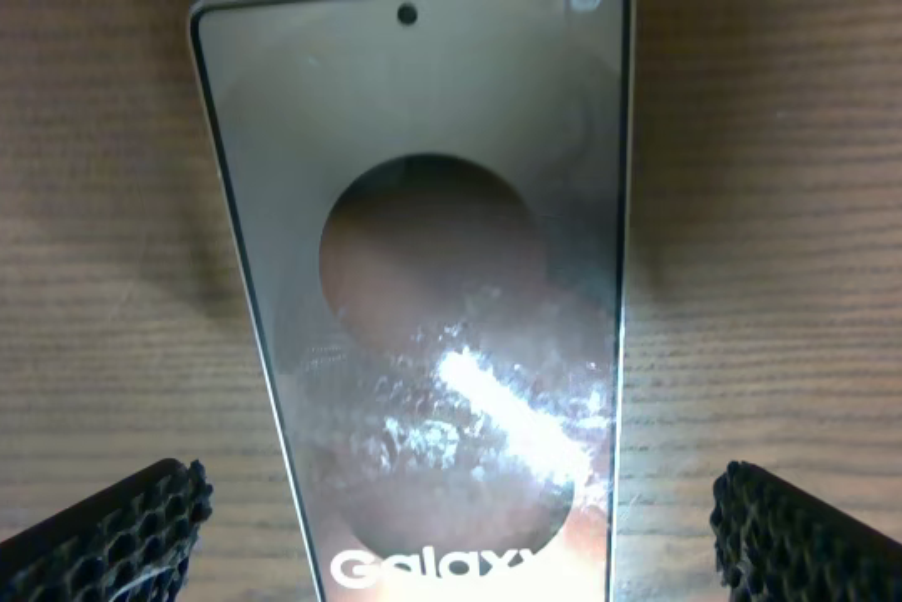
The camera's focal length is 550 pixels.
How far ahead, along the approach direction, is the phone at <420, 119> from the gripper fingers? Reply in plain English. Depth-wise, along the approach, the phone at <420, 119> lies in front of the fingers by 2.8 centimetres.
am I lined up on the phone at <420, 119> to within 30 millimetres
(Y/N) N.
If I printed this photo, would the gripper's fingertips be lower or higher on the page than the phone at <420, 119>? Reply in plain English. In the photo, the gripper's fingertips appear lower than the phone at <420, 119>.
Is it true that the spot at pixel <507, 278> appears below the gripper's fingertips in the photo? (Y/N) N.
